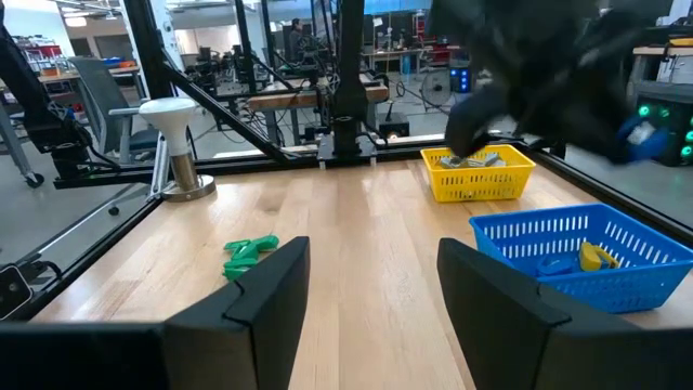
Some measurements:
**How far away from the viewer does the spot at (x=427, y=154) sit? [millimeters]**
about 628mm

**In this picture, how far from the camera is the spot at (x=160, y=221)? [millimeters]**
about 579mm

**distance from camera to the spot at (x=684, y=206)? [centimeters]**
about 202.1cm

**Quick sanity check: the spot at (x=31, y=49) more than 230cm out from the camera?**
yes

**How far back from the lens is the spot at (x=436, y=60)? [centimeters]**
about 387.0cm

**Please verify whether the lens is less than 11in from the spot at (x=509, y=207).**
no

